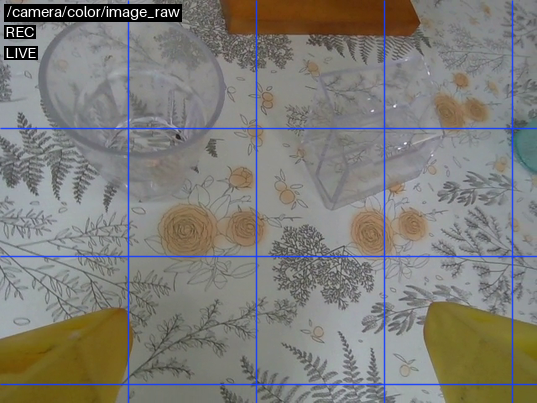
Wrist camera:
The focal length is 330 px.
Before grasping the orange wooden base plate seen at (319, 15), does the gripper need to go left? No
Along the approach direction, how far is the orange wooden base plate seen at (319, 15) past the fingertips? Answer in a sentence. To be level with the orange wooden base plate seen at (319, 15), the gripper must still advance 289mm.
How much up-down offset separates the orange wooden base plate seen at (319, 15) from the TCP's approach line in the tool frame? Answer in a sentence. Seen from the wrist camera, the orange wooden base plate seen at (319, 15) sits off the gripper axis vertically, at 97mm up.
